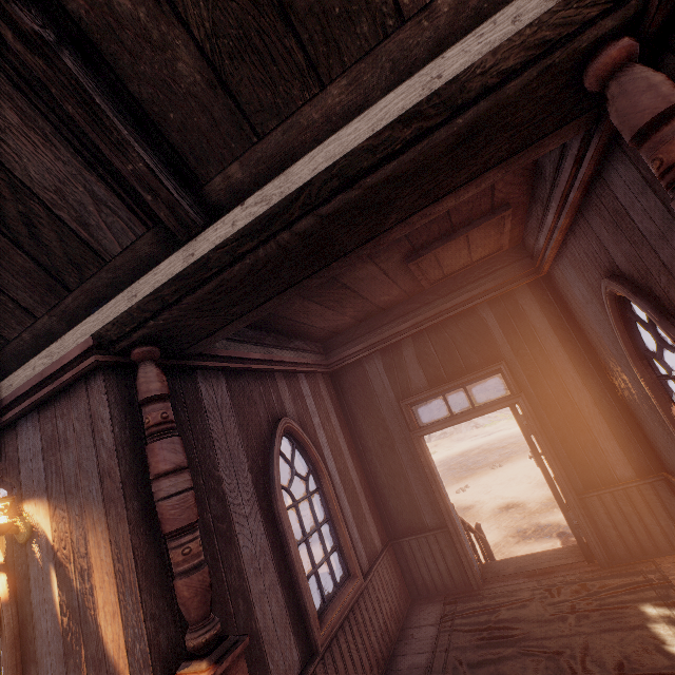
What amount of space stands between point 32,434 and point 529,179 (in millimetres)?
5262

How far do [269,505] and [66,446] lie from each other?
189cm

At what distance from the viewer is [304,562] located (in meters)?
11.9

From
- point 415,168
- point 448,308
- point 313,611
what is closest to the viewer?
point 415,168

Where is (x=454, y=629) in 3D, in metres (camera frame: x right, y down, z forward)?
(1.43, 3.58, 4.14)

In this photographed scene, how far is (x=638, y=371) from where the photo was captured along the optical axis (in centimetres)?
329

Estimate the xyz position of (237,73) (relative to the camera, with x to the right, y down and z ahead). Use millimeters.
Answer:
(-566, -1499, 1915)

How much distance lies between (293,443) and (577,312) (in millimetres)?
4102

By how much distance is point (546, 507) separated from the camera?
8.98 m

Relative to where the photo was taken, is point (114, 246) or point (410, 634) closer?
point (114, 246)

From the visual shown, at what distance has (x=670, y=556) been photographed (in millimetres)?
4023

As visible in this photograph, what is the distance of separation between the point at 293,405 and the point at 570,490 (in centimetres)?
386

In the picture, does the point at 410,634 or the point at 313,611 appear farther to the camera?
the point at 410,634

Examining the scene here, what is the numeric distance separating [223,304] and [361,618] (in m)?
4.00

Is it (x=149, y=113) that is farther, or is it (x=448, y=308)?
(x=448, y=308)

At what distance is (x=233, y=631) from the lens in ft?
8.63

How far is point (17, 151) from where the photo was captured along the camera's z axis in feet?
7.21

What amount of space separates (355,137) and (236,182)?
0.89 meters

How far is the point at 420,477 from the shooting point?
17.6 feet

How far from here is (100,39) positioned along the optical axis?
186 cm

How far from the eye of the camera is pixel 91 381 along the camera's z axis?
266 cm

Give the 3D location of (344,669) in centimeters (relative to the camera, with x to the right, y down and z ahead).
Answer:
(7, 334, 339)

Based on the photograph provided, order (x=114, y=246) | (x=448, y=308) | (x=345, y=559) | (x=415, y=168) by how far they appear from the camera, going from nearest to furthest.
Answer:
(x=415, y=168) → (x=114, y=246) → (x=345, y=559) → (x=448, y=308)
